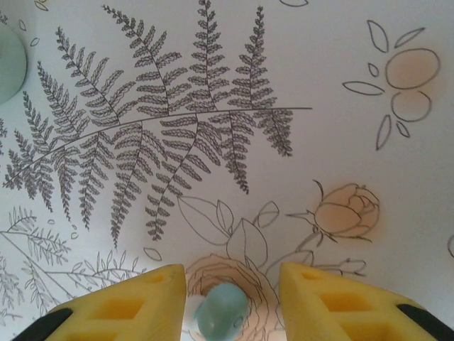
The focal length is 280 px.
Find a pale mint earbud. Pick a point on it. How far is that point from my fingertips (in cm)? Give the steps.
Where the fingertips would meet: at (232, 275), depth ≈ 9.3 cm
Pale mint earbud: at (221, 314), depth ≈ 9.2 cm
Forward = object depth − fingertip depth = 9.2 − 9.3 = -0.1 cm
Right of the fingertips ≈ -0.4 cm
Down from the fingertips ≈ 1.2 cm
Distance = √(forward² + right² + down²) = √((-0.1)² + (-0.4)² + 1.2²) = 1.3 cm
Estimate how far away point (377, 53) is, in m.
0.079
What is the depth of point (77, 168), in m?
0.129
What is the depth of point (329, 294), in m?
0.071
